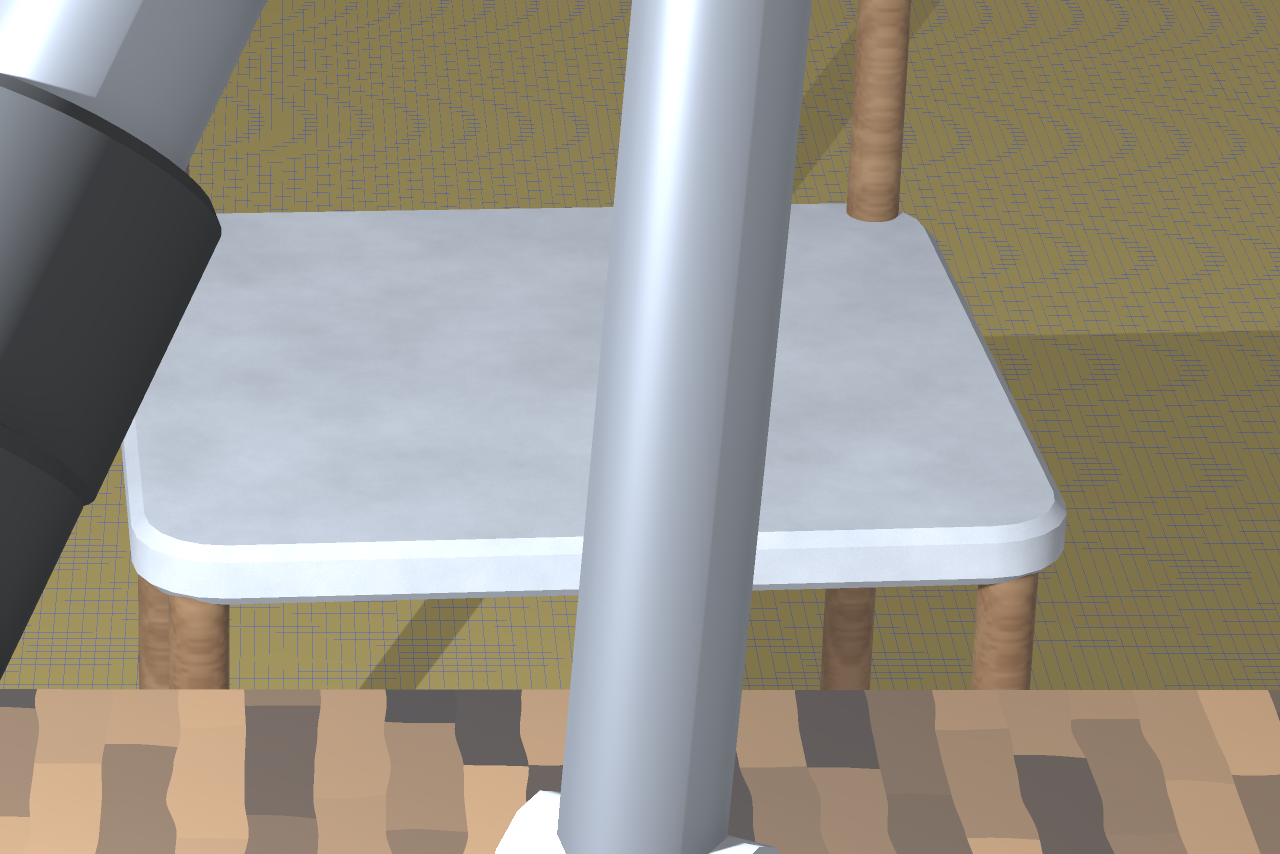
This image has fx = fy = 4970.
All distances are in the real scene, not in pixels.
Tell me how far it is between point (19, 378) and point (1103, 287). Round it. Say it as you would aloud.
three hundred one centimetres
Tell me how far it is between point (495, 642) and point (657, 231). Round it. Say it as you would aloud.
two hundred four centimetres
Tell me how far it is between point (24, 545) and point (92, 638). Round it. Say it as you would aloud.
two hundred forty-one centimetres
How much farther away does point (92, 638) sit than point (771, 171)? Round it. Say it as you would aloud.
two hundred two centimetres
